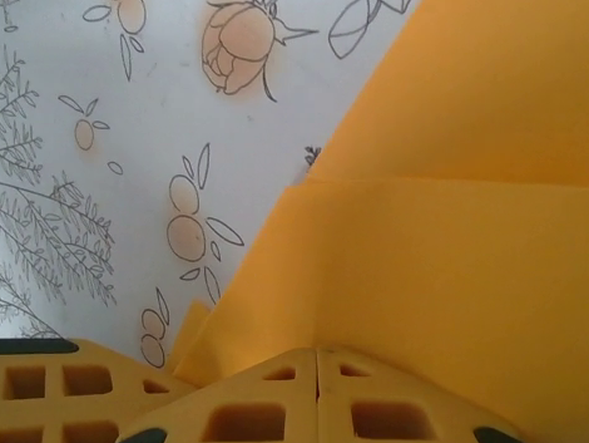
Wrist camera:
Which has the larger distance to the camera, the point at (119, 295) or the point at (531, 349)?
The point at (119, 295).
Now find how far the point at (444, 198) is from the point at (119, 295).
97 millimeters or so.
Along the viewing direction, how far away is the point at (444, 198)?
Roughly 71 millimeters.
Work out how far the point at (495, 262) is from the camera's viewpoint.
Estimated at 67 millimeters.
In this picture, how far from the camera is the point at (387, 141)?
I'd estimate 75 millimeters.
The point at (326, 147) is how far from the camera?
Looks like 83 millimeters.
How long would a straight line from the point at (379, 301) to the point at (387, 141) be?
Best guess: 26 millimeters.
